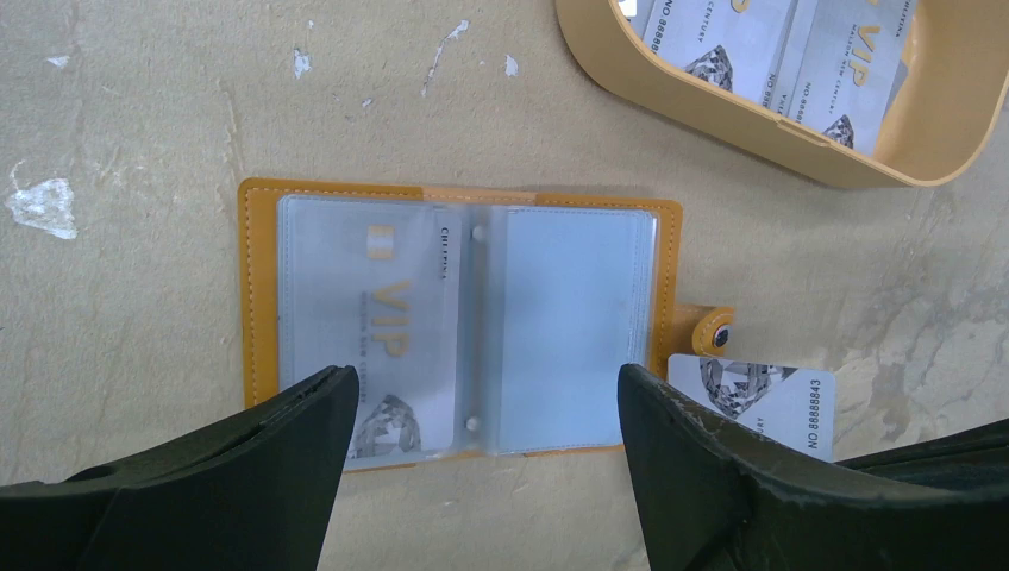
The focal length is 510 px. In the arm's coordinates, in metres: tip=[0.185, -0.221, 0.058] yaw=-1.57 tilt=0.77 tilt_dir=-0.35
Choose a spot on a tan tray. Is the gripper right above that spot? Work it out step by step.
Tan tray: at (947, 106)
Spot straight below the gripper: (457, 349)
Offset right in the image ≈ 0.216 m
Offset up in the image ≈ 0.099 m
Image right, in the arm's axes = (cos(yaw), sin(yaw)) = (cos(-1.57), sin(-1.57)) = (0.001, -1.000)
Image up, in the arm's axes = (-sin(yaw), cos(yaw)) = (1.000, 0.001)
Move = offset right × image right + offset up × image up = 0.216 × (0.001, -1.000) + 0.099 × (1.000, 0.001) = (0.099, -0.216) m
New position = tip + move = (0.185, -0.221) + (0.099, -0.216) = (0.284, -0.437) m
Distance to move = √(0.099² + (-0.216)²) = 0.238 m
Lined up (within 0.02 m)? 0.238 ≥ 0.02, so no
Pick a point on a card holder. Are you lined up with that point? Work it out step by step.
Card holder: at (484, 294)
Spot straight below the gripper: (457, 349)
Offset right in the image ≈ 0.010 m
Offset up in the image ≈ 0.020 m
Image right, in the arm's axes = (cos(yaw), sin(yaw)) = (cos(-1.57), sin(-1.57)) = (0.001, -1.000)
Image up, in the arm's axes = (-sin(yaw), cos(yaw)) = (1.000, 0.001)
Move = offset right × image right + offset up × image up = 0.010 × (0.001, -1.000) + 0.020 × (1.000, 0.001) = (0.020, -0.010) m
New position = tip + move = (0.185, -0.221) + (0.020, -0.010) = (0.205, -0.231) m
Distance to move = √(0.020² + (-0.010)²) = 0.022 m
Lined up (within 0.02 m)? 0.022 ≥ 0.02, so no
